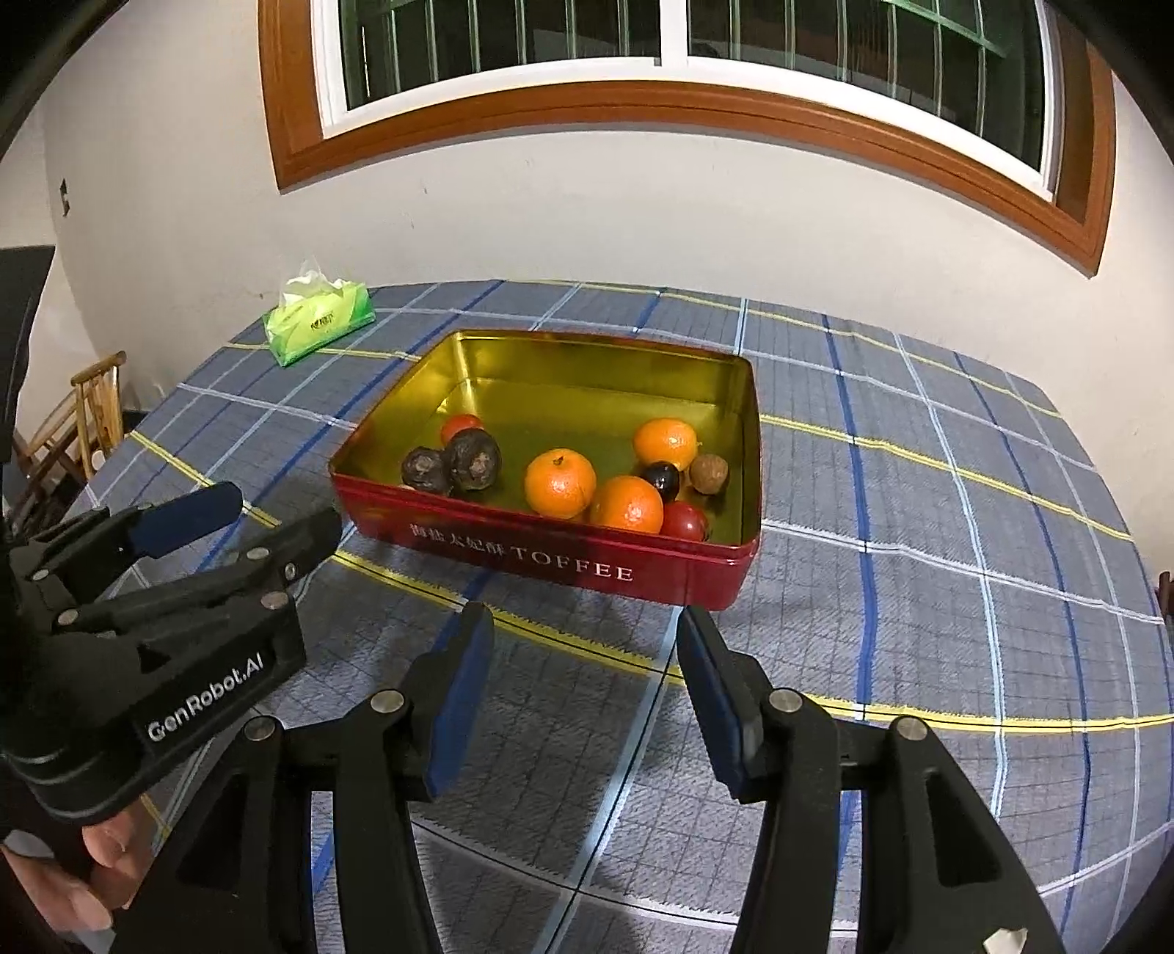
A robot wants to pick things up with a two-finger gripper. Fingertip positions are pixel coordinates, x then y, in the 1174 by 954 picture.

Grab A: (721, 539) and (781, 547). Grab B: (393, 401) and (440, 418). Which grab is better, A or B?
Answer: B

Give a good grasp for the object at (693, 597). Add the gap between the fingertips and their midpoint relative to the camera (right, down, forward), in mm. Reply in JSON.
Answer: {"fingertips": [[722, 441], [770, 448]], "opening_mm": 32, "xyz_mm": [102, -33, 272]}

